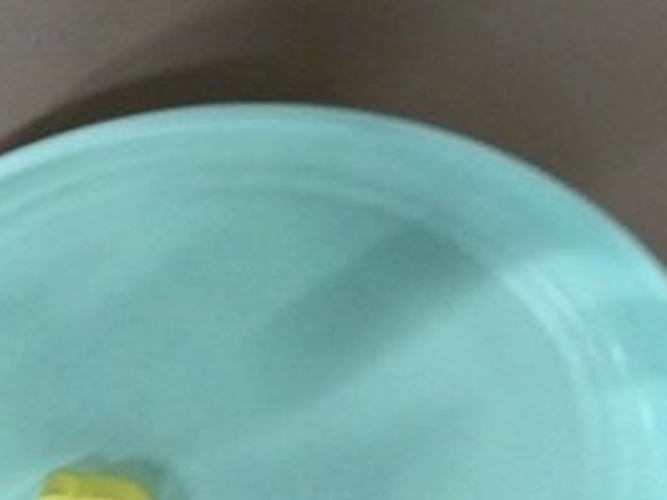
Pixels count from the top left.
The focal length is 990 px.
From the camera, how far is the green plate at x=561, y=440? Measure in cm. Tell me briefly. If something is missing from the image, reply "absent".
About 20.6 centimetres from the camera.
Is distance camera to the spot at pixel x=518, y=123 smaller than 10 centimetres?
No.
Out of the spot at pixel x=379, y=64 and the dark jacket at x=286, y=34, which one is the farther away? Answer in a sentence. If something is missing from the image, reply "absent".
absent
